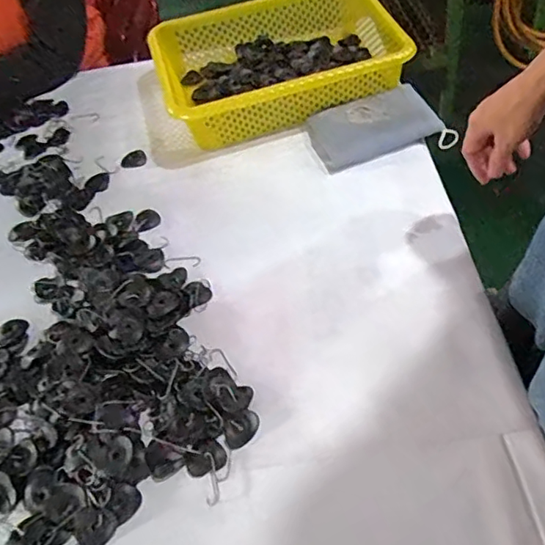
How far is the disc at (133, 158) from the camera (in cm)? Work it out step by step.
Edges: (120, 164), (147, 157)
Physical size ≈ 4.0 cm
Size in the image = √((147 − 120)² + (164 − 157)²) = 28 px
Focal length ≈ 560 px
Distance from the camera = focal length × physical size / size in the image = 560 × 4.0 / 28 = 80.0 cm
